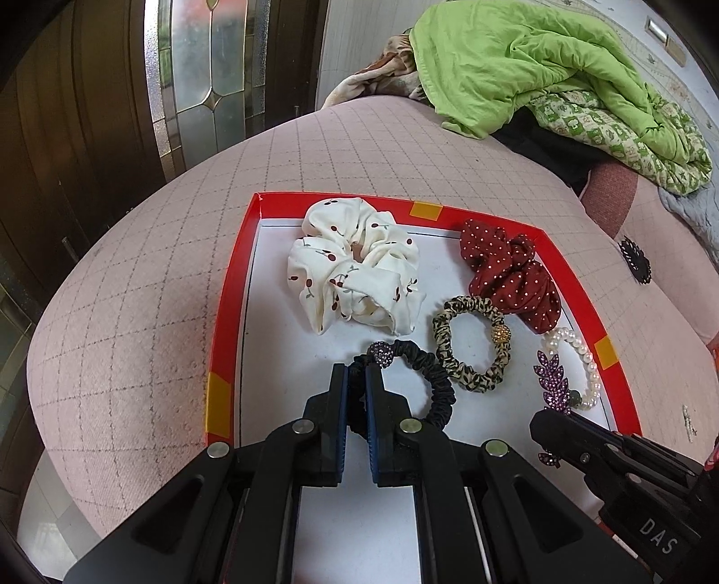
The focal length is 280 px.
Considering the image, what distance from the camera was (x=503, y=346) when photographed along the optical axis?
152mm

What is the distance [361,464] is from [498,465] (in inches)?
2.78

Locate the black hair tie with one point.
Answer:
(422, 377)

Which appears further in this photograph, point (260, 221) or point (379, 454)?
point (260, 221)

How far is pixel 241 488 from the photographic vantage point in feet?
0.205

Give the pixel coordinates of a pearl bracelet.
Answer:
[583,351]

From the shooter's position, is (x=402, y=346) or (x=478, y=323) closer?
(x=402, y=346)

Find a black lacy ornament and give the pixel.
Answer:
(636, 260)

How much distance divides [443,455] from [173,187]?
32.2cm

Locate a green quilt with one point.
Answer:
[539, 68]

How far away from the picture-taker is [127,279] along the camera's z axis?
0.150 metres

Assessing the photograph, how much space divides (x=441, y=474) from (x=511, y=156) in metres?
0.539

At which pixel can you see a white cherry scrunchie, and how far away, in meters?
(355,269), 0.116 meters

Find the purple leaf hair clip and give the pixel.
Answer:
(550, 382)

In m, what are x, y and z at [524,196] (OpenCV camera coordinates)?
(0.246, -0.154, 0.334)

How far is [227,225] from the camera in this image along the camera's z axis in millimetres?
192

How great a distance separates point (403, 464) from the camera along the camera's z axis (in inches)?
2.68

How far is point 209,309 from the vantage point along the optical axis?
0.146 metres

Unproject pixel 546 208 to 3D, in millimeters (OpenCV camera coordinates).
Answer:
(289, -141, 334)

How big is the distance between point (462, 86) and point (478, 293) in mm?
446

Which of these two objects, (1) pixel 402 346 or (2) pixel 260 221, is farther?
(2) pixel 260 221

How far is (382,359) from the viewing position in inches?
5.28

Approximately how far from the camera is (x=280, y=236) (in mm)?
185
